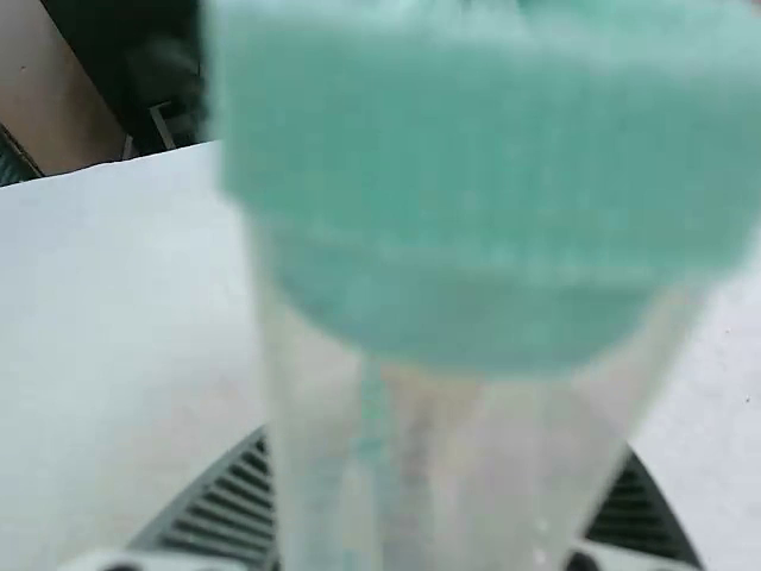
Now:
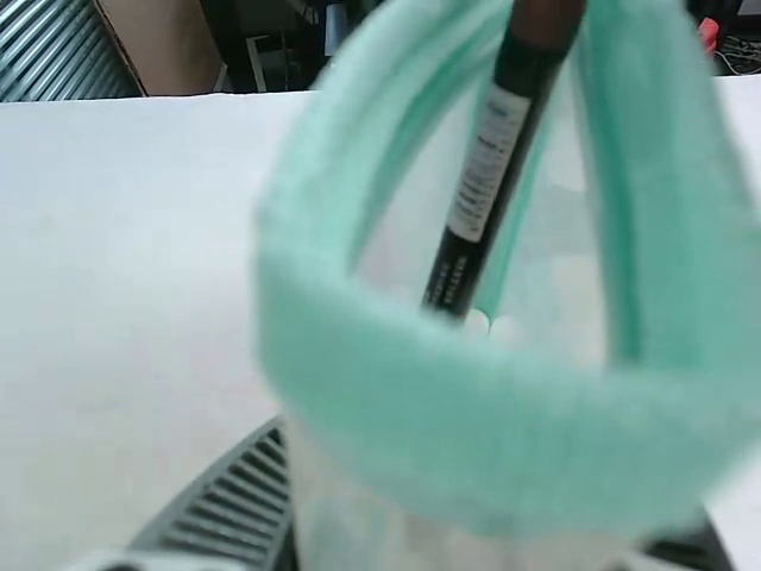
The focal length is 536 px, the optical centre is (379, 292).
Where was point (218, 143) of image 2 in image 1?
[104, 208]
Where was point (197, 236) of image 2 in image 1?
[90, 310]
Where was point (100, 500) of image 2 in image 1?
out of view
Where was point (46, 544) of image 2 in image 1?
out of view
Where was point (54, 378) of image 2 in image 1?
out of view
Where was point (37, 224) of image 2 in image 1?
out of view
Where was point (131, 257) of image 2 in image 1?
[20, 347]
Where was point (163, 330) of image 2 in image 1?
[61, 420]
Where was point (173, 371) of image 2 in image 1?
[76, 464]
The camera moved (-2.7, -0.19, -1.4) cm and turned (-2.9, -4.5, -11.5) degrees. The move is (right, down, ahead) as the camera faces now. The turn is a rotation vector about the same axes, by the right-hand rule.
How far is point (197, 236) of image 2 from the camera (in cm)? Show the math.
In image 1: (90, 310)
Lens distortion: small
Corrected for the turn = (90, 310) rotated by (2.9, 4.5, 11.5) degrees = (146, 231)
Disparity in x = 146 − 197 = -51 px
Pixels from centre = 146 − 379 = -233 px
Depth = (focal length × move right − pixels from centre × move ahead) / disparity = (536 × (-2.7) − (-233) × (-1.4)) / (-51) = (-1447.2 − 326.2) / (-51) = -1773.4 / (-51) = 34.8 cm
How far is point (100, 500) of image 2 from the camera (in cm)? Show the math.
In image 1: out of view, so can't triangulate
Depth ≈ 24.7 cm
